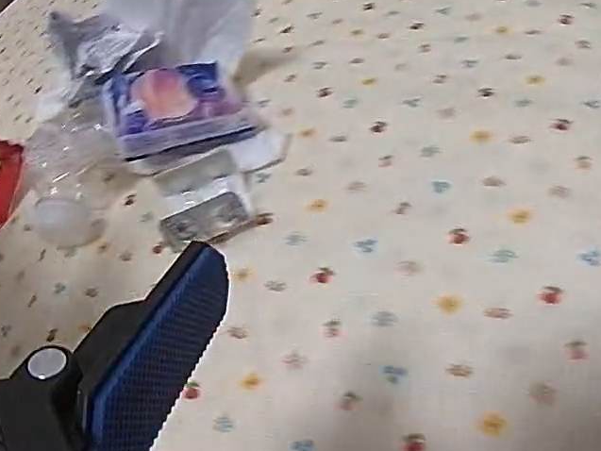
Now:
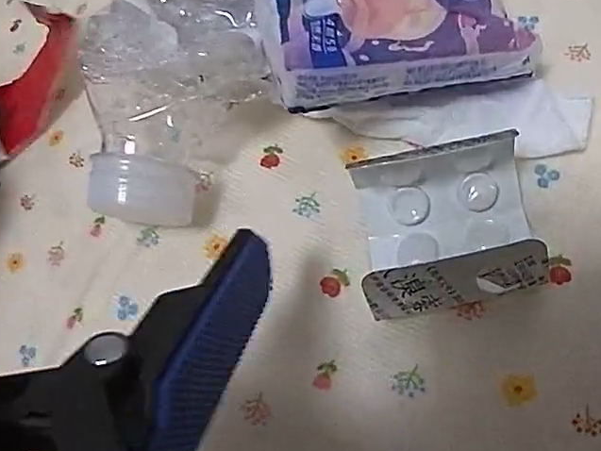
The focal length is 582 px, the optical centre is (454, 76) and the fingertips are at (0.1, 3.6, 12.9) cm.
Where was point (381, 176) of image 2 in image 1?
[173, 188]
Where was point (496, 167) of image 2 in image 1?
[229, 174]
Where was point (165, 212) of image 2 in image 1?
[75, 231]
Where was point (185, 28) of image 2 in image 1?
[75, 139]
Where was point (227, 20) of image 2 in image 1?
[96, 128]
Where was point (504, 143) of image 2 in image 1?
[224, 158]
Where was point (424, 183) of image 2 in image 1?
[194, 188]
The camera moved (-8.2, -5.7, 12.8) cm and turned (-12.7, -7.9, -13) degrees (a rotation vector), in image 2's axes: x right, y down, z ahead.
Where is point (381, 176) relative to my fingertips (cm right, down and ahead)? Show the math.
Match in image 1: (173, 188)
Lens distortion: significant, but it mostly cancels in the depth
Corrected for the turn = (173, 188) rotated by (12.7, 7.9, 13) degrees = (265, 3)
Parallax in y = 3 - 176 = -173 px
Pixels from centre = 3 - 76 = -73 px
Depth = (focal length * move down - pixels from centre * move ahead) / parallax = (582 * (-5.7) - (-73) * 12.8) / (-173) = (-3317.4 - (-934.4)) / (-173) = -2383 / (-173) = 13.8 cm
Right of the camera = (x - centre x) * depth / focal length = (381 - 454) * 13.8 / 582 = -1.7 cm
Down from the camera = (y - centre y) * depth / focal length = (176 - 76) * 13.8 / 582 = 2.4 cm
From the fingertips = (right, down, depth) - fingertips = (-1.7, 2.4, 13.8) - (0.1, 3.6, 12.9) = (-1.8, -1.2, 0.9) cm
Between the fingers? maybe
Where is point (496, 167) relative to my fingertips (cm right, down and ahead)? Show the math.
Match in image 1: (229, 174)
Lens distortion: too large to triangulate
Depth by eye: about 13.7 cm
Right of the camera = (x - centre x) * depth / focal length = (496 - 454) * 13.7 / 582 = 1.0 cm
Down from the camera = (y - centre y) * depth / focal length = (167 - 76) * 13.7 / 582 = 2.1 cm
From the fingertips = (right, down, depth) - fingertips = (1.0, 2.1, 13.7) - (0.1, 3.6, 12.9) = (0.9, -1.5, 0.8) cm
Between the fingers? maybe
